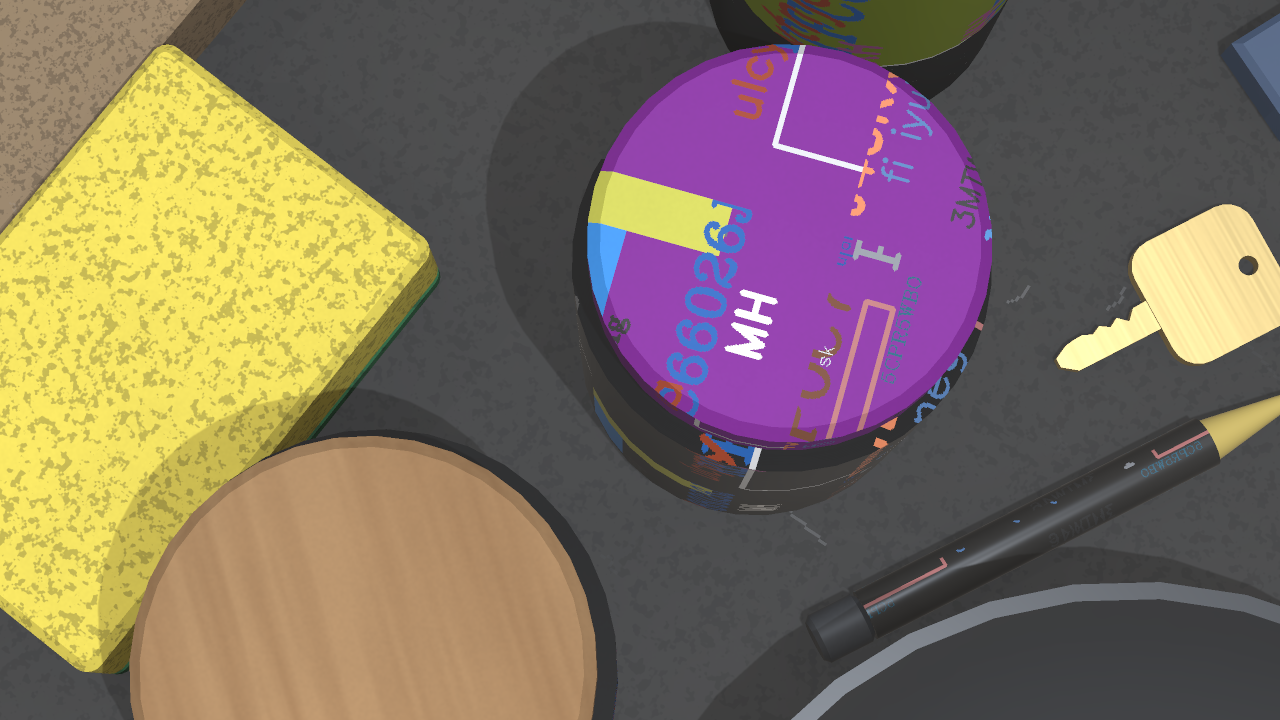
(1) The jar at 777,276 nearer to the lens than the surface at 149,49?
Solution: Yep.
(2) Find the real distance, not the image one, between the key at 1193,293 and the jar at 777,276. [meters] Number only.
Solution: 0.141
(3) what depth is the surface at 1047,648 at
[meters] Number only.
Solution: 0.433
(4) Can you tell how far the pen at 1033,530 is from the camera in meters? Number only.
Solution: 0.460
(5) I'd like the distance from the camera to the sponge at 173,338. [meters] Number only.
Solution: 0.444
